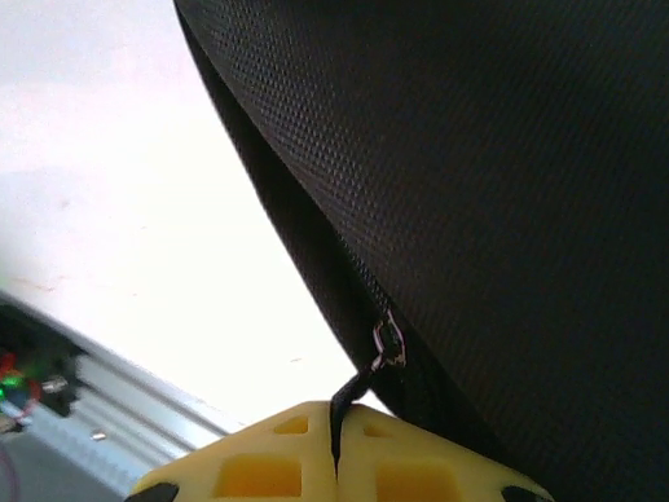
> Depth estimate for the spot at pixel (471, 305), please.
3.0 inches
> Tell me if the spot at pixel (538, 475) is nearer to the camera than 2 inches. Write 1 for yes and 0 for no.
0
> Does the spot at pixel (538, 278) fall at a range of less than 6.5 inches from the camera? Write 1 for yes and 0 for no.
1
> Which of the spot at pixel (146, 118) and the spot at pixel (240, 476) is at the front, depth-wise?
the spot at pixel (240, 476)
> What depth would a depth sensor at the camera report for the spot at pixel (20, 20)?
11.7 inches
> is the spot at pixel (162, 153) further away than 30 inches from cam
Write 1 for yes and 0 for no.
0
> How much is the distance from the spot at pixel (471, 305) to the spot at pixel (240, 476)?
1.6 inches
